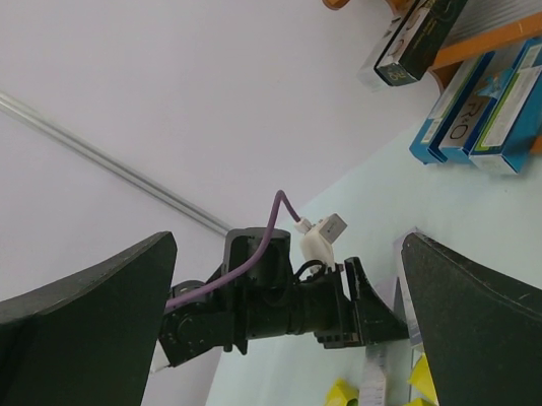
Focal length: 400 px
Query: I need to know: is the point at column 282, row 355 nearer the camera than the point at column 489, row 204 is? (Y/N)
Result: N
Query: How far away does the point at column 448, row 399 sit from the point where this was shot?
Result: Somewhere near 0.10 m.
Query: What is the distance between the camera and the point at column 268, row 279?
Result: That's 0.40 m.
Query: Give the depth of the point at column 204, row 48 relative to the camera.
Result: Its depth is about 0.75 m.
